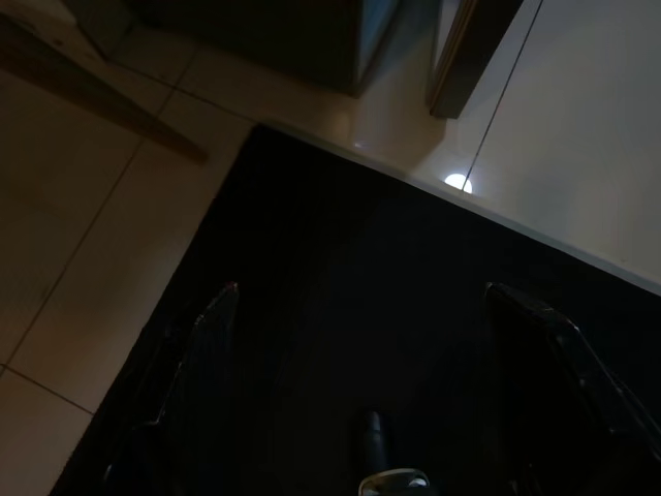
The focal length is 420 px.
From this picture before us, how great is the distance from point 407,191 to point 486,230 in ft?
0.49

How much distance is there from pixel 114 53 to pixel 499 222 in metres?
0.83

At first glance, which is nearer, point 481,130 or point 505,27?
point 505,27

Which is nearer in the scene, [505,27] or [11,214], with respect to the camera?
[505,27]

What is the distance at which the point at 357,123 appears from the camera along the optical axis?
30.09 inches

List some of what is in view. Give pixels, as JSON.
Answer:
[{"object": "black mat", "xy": [341, 269]}]

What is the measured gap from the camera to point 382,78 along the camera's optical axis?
2.551ft

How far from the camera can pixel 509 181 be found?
71.8 cm

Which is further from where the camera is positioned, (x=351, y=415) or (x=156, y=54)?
(x=156, y=54)

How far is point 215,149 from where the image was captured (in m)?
0.78

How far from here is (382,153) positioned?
2.445 ft

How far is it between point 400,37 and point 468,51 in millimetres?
296

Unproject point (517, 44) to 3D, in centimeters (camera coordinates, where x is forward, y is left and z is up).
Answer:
(77.3, -35.2, 38.6)

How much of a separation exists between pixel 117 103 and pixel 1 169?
0.49 meters

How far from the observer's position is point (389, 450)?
0.61 metres

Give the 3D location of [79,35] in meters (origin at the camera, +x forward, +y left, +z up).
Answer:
(0.800, 0.494, 0.418)

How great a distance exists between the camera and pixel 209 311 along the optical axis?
8.6 centimetres

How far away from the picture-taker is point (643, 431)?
0.198 ft
